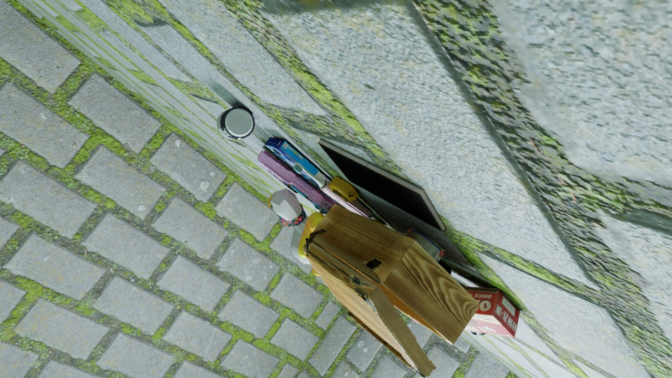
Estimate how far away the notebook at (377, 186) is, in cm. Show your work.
Edges: (318, 141), (444, 231)
True size ~ 24.9 cm
Size in pixels = sqrt((444 - 318)**2 + (231 - 141)**2) = 155 px
Focal length ~ 480 px
Distance from the camera = focal length * true size / size in pixels = 480 * 24.9 / 155 = 77.1 cm
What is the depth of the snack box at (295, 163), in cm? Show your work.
Edges: (270, 137), (326, 185)
True size ~ 16.0 cm
Size in pixels = sqrt((326 - 270)**2 + (185 - 137)**2) = 74 px
Distance from the camera = focal length * true size / size in pixels = 480 * 16.0 / 74 = 103.8 cm
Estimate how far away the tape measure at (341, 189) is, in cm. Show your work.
Edges: (331, 180), (356, 198)
True size ~ 6.4 cm
Size in pixels = sqrt((356 - 331)**2 + (198 - 180)**2) = 31 px
Distance from the camera = focal length * true size / size in pixels = 480 * 6.4 / 31 = 99.1 cm
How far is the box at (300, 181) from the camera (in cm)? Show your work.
Edges: (259, 152), (330, 208)
True size ~ 21.9 cm
Size in pixels = sqrt((330 - 259)**2 + (208 - 152)**2) = 90 px
Distance from the camera = focal length * true size / size in pixels = 480 * 21.9 / 90 = 116.8 cm
